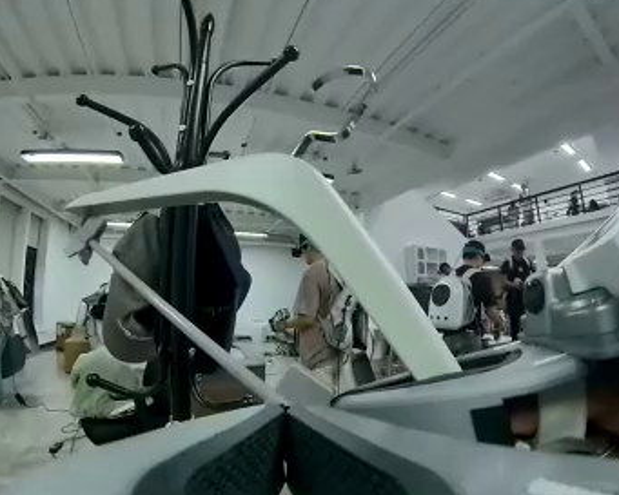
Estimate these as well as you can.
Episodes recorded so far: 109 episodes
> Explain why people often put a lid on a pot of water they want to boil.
A lid traps heat, so the water boils faster.
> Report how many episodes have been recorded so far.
So far, 109 episodes have been recorded.
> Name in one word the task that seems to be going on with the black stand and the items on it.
Hanging
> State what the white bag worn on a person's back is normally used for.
Carrying belongings
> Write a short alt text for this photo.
A black stand with curved hooks rises in front of a gripper in a bright, white workshop where several people are standing.
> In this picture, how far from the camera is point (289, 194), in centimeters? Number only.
16.4
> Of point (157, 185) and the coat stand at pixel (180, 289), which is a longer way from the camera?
coat stand at pixel (180, 289)
